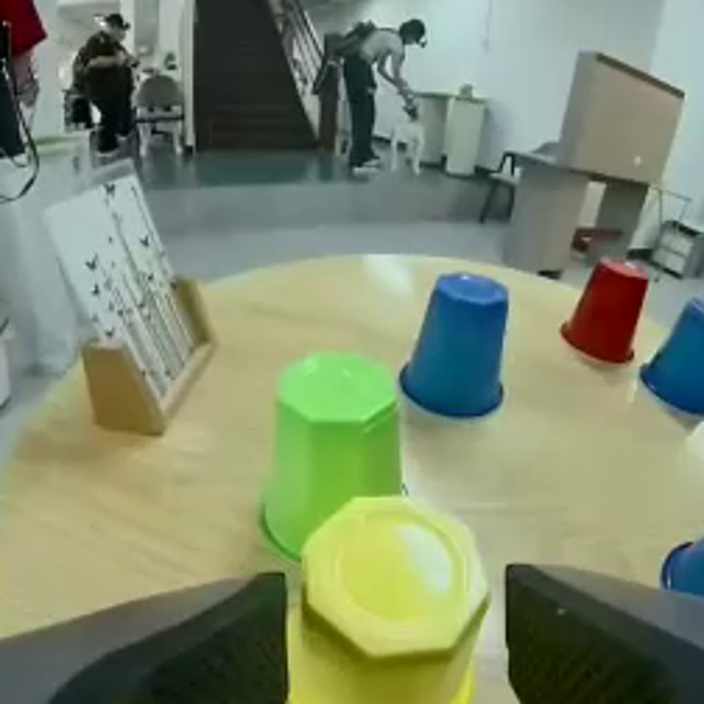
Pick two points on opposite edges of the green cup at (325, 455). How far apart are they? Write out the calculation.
Real span ≈ 4.8 cm
Edge pixels: (275, 455), (400, 455)
Span in pixels = 400 - 275 = 125 px
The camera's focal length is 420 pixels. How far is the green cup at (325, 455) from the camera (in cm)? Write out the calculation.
Depth = focal length · real span / span in pixels = 420 · 4.8 / 125 = 16.1 cm
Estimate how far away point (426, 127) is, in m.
3.542
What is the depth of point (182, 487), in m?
0.203
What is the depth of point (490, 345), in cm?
25.2
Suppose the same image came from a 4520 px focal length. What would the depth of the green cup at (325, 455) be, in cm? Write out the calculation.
Depth = focal length · real span / span in pixels = 4520 · 4.8 / 125 = 173.6 cm
